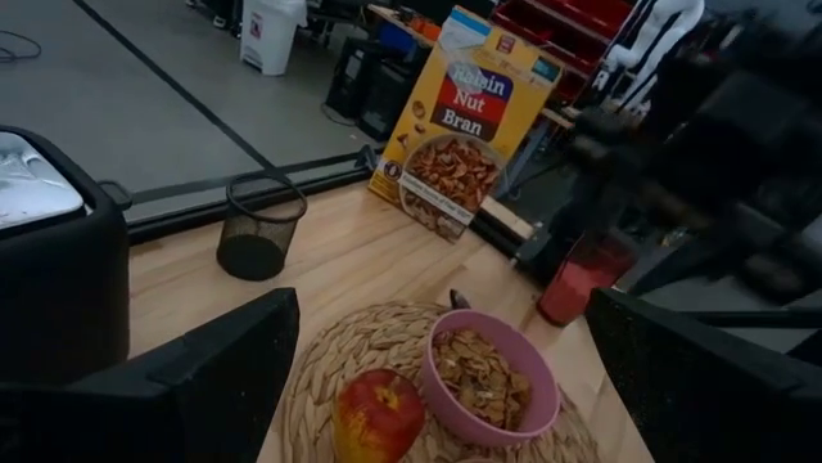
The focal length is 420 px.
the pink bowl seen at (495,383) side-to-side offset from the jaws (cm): right by 7
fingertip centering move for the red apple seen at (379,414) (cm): left by 4 / down by 19
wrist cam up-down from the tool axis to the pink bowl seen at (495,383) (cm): down by 24
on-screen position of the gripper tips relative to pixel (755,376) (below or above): above
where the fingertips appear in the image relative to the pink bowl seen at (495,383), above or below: above
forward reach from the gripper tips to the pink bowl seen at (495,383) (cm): 26
